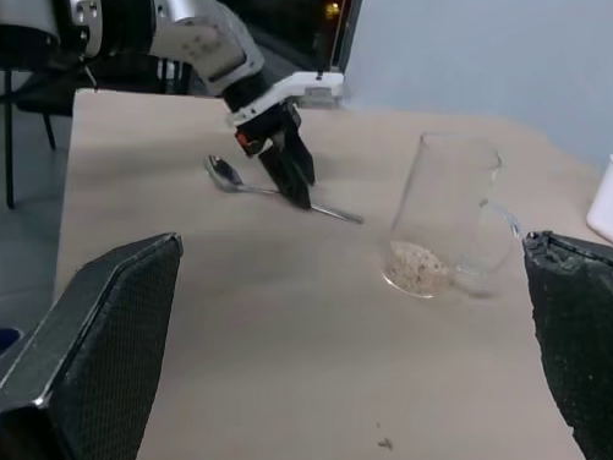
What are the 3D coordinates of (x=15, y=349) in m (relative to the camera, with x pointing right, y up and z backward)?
(-0.038, -0.015, -0.063)

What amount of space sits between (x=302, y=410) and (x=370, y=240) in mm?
203

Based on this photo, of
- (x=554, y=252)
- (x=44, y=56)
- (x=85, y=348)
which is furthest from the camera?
(x=44, y=56)

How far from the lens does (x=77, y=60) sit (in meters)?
0.349

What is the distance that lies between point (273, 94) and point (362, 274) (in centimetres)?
18.6

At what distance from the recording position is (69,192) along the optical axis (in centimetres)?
43.0

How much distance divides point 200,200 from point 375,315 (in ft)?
0.668

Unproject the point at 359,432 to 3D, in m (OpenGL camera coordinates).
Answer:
(0.029, -0.111, -0.270)

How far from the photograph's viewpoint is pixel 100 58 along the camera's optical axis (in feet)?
1.191

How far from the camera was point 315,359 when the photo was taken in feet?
1.018

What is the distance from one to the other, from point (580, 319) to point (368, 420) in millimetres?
221

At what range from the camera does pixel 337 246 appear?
43.0 cm

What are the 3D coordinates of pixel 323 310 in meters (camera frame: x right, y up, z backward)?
(0.012, -0.058, -0.354)

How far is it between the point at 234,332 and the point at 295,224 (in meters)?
0.155

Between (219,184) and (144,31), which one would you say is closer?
(144,31)

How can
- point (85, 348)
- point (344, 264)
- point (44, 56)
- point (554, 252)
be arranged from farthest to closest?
point (344, 264), point (44, 56), point (554, 252), point (85, 348)

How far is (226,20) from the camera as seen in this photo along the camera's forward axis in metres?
0.418

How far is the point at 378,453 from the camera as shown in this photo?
10.28 inches

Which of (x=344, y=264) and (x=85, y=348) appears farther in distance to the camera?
(x=344, y=264)

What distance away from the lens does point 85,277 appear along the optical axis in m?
0.075

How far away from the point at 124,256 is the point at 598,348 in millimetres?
76

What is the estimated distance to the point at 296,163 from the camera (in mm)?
469
